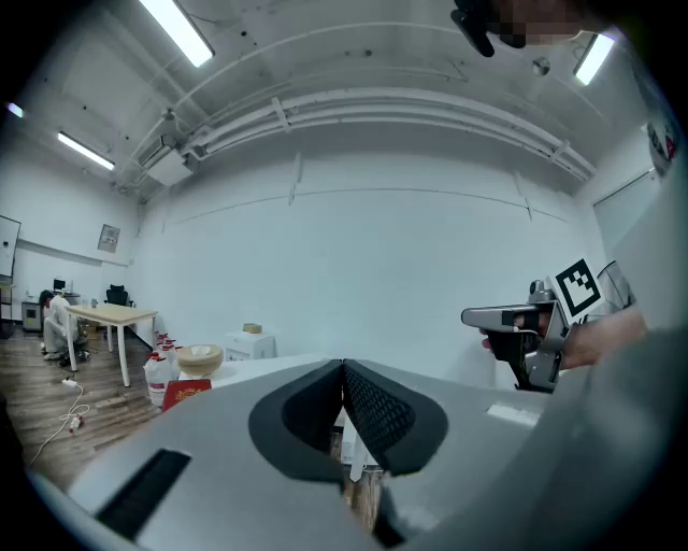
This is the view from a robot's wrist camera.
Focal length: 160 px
1. Let me know the depth of the spot at pixel column 444, row 167.
A. 2.40 metres B. 1.35 metres
B
2. Let me know the depth of the spot at pixel column 378, row 161.
A. 0.32 metres B. 0.69 metres C. 1.46 metres
C
3. Let me know the depth of the spot at pixel column 314, row 322.
A. 2.11 metres B. 1.29 metres
B
4. Let me know the depth of the spot at pixel column 292, row 173.
A. 1.53 metres B. 0.85 metres
A
5. Let me know the depth of the spot at pixel column 399, row 324.
A. 0.76 metres B. 1.19 metres
B
